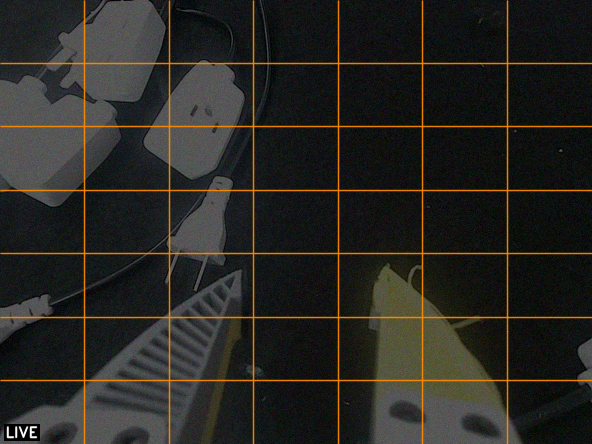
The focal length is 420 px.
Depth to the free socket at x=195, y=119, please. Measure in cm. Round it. 18
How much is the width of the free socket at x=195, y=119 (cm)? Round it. 3
